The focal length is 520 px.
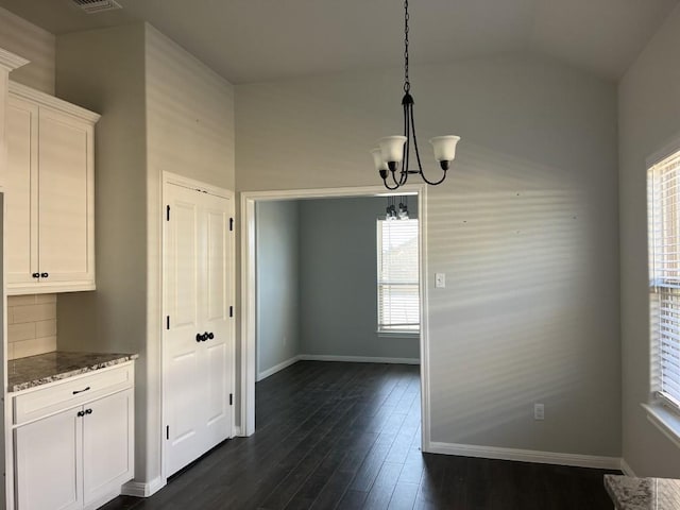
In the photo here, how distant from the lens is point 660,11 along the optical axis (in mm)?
2678

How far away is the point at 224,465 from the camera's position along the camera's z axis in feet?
12.4

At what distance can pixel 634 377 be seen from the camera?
3379 mm

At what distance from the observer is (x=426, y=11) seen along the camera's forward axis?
127 inches

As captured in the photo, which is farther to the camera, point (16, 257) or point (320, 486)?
point (320, 486)

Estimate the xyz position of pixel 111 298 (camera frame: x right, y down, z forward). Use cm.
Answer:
(-150, 28, 339)

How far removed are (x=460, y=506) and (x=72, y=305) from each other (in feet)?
9.20

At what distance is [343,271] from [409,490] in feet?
15.6

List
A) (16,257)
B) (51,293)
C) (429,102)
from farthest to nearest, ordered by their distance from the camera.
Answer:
(429,102), (51,293), (16,257)

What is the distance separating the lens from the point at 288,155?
14.3ft

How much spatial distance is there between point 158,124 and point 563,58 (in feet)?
9.52

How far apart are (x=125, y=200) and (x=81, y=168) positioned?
33 cm

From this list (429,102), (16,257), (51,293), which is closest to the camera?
(16,257)

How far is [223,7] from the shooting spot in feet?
10.5

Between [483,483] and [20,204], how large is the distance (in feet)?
11.0

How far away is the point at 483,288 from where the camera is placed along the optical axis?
155 inches

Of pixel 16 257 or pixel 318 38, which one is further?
pixel 318 38

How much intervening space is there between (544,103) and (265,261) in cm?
416

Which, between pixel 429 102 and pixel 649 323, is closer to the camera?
pixel 649 323

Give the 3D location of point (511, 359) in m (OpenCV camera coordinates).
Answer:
(1.29, 0.79, 3.88)

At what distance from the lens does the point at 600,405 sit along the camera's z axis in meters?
3.73

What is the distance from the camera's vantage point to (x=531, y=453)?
383 cm

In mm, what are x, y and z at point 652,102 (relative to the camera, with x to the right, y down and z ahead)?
(1797, -876, 2959)
